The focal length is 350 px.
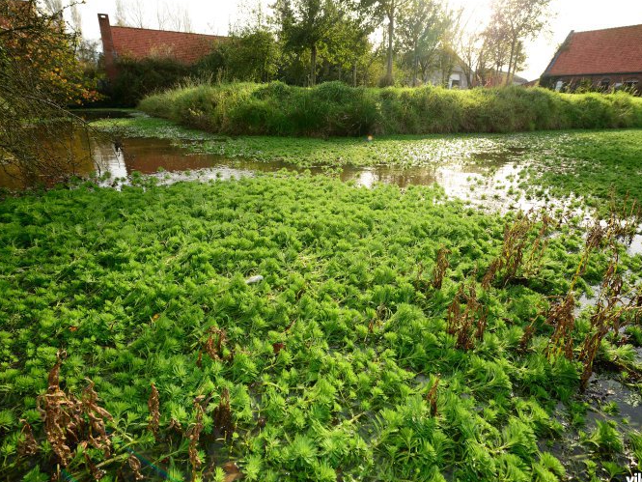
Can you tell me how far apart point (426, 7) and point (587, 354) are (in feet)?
114

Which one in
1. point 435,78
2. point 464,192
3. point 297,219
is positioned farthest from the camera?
point 435,78

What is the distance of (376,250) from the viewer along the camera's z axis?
5.13 metres

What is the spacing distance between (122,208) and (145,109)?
79.6 feet

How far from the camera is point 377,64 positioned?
3435cm

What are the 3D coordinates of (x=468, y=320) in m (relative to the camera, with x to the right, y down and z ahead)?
(1.43, 0.76, 3.48)

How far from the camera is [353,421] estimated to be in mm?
2698

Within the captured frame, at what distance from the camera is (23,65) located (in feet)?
16.7

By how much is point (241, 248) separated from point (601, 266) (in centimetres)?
513

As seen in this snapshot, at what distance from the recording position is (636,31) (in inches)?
1504

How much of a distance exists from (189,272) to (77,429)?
217 cm

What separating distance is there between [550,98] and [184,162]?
22.8 meters

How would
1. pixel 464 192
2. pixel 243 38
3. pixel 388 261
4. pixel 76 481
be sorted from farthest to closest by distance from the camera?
pixel 243 38 > pixel 464 192 > pixel 388 261 > pixel 76 481

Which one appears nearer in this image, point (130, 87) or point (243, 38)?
point (243, 38)

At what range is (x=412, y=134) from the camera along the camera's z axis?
18.3 meters

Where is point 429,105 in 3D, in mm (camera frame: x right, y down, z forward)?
(5667, -7120, 18637)

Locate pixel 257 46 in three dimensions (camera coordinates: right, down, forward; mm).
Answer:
(-4215, -12816, 23089)

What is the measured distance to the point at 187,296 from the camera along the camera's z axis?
3.93 m

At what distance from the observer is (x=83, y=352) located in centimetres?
305

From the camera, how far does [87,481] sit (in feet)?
7.07

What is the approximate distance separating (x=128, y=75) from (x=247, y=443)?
34938 mm

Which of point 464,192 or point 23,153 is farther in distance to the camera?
point 464,192

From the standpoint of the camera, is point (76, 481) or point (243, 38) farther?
point (243, 38)
